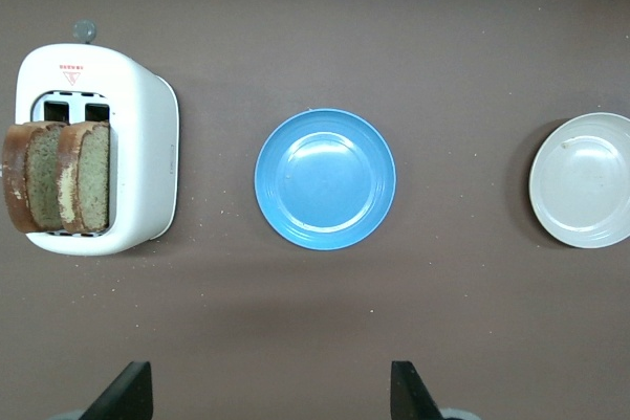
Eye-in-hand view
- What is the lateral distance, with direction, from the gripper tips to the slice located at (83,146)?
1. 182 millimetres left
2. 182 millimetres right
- 1.
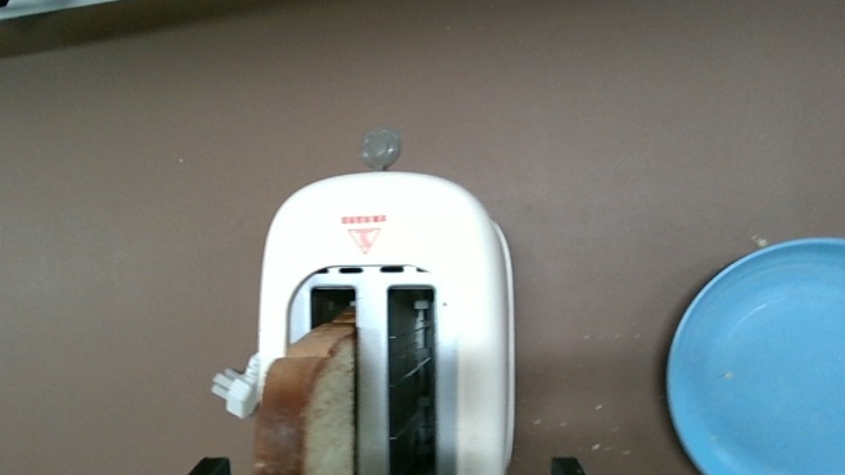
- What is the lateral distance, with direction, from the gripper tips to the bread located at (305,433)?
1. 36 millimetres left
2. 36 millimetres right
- 1.
